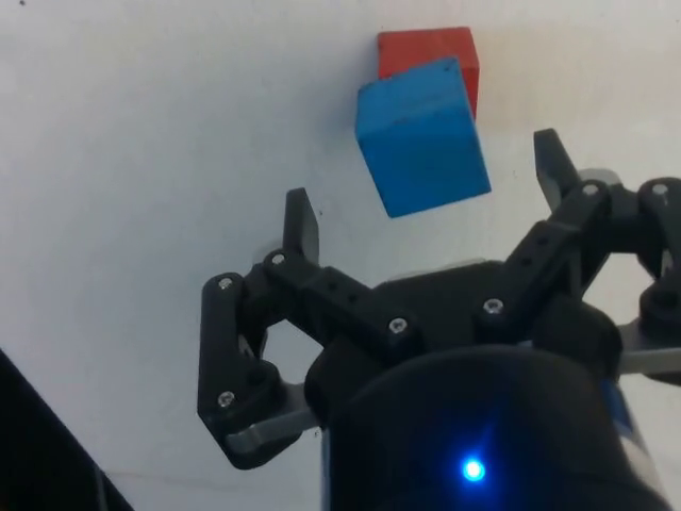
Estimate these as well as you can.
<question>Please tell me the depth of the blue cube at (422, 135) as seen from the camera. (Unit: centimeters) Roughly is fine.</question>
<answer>28</answer>
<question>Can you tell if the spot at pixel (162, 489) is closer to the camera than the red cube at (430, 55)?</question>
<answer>no</answer>
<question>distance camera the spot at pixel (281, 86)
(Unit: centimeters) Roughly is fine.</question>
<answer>37</answer>
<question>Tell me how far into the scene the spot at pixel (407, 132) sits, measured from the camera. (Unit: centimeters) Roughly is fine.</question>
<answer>28</answer>
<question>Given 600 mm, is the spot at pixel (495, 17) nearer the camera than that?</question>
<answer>yes</answer>
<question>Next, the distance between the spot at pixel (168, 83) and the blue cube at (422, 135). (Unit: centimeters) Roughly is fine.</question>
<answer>17</answer>
